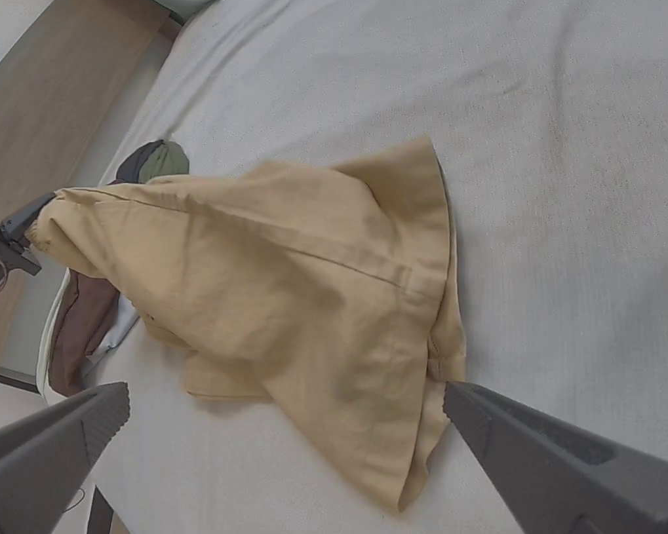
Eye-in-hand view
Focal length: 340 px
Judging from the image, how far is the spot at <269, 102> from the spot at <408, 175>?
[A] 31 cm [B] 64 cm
A

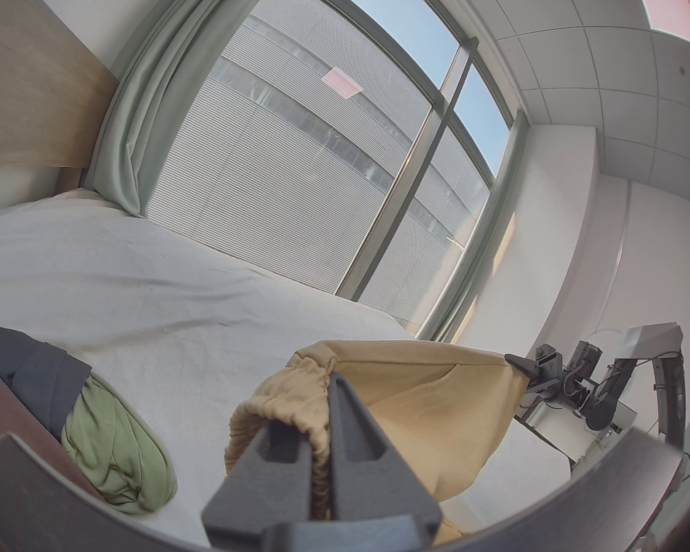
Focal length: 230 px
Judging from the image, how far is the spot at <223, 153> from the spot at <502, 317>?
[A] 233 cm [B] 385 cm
A

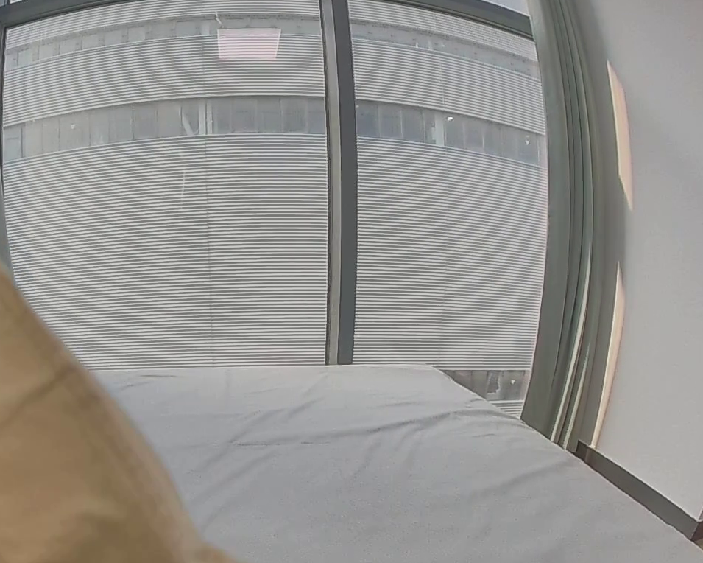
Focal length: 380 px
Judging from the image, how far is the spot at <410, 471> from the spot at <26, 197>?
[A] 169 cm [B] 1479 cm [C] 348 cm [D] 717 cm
A

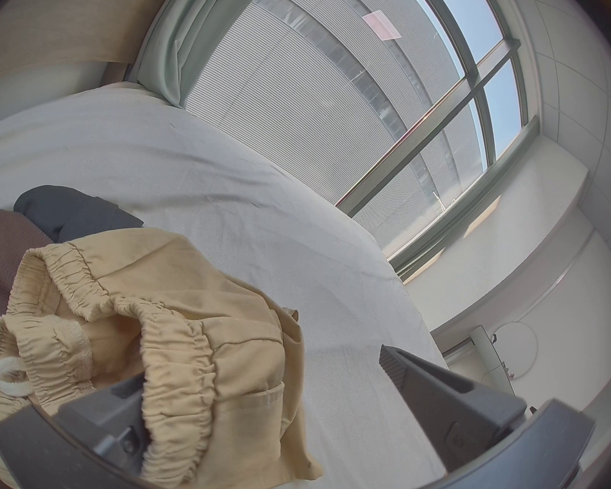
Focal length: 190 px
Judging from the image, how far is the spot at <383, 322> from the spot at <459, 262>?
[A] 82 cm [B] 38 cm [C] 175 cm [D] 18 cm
C

